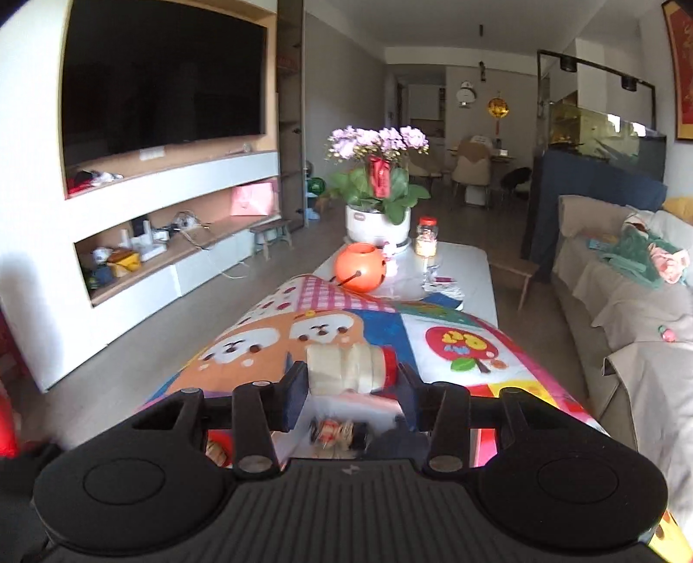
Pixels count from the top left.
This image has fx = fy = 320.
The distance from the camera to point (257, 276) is 2.0 m.
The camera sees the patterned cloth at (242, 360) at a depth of 0.5 m.
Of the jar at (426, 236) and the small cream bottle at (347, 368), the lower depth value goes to the small cream bottle.
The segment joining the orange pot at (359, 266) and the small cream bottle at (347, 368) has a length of 0.8 m.
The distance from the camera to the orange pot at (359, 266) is 0.9 m.
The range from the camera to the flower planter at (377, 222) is 1.2 m.
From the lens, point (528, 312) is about 1.6 m away.
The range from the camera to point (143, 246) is 1.6 m.
